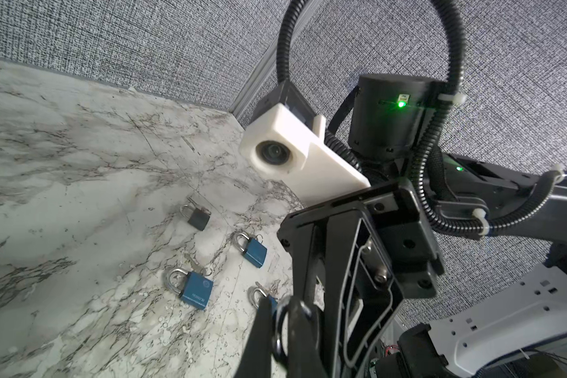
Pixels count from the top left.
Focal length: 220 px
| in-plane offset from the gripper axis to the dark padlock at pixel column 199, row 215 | 130 millimetres left, 127 millimetres down. |
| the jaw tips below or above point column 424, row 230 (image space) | Below. |
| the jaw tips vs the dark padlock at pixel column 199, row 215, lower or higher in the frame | Lower. |
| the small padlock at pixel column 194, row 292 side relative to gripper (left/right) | Left. |
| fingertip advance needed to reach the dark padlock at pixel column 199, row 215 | 255 millimetres. |
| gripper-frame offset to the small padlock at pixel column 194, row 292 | 106 millimetres left, 160 millimetres down, 139 millimetres forward. |
